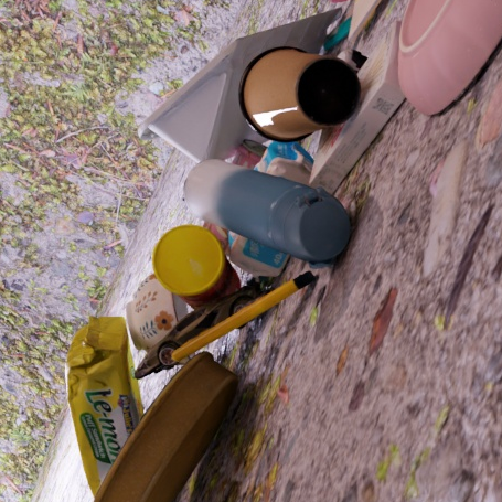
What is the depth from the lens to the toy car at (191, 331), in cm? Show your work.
Opposite edges: (135, 378), (259, 278)
Actual size parallel to the image plane ≈ 16.2 cm
Apparent size = √((259 − 135)² + (378 − 278)²) = 159 px
Focal length ≈ 1010 px
Distance = focal length × actual size / apparent size = 1010 × 16.2 / 159 = 102.9 cm
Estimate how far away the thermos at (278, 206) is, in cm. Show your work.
Opposite edges: (185, 182), (350, 237)
Actual size parallel to the image plane ≈ 15.8 cm
Apparent size = √((350 − 185)² + (237 − 182)²) = 174 px
Distance = focal length × actual size / apparent size = 1010 × 15.8 / 174 = 91.7 cm
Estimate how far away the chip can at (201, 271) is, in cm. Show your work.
Opposite edges: (172, 228), (211, 303)
Actual size parallel to the image plane ≈ 9.1 cm
Apparent size = √((211 − 172)² + (303 − 228)²) = 85 px
Distance = focal length × actual size / apparent size = 1010 × 9.1 / 85 = 108.1 cm
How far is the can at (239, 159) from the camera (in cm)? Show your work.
Opposite edges: (264, 144), (225, 251)
Actual size parallel to the image plane ≈ 14.7 cm
Apparent size = √((264 − 225)² + (251 − 144)²) = 114 px
Distance = focal length × actual size / apparent size = 1010 × 14.7 / 114 = 130.2 cm
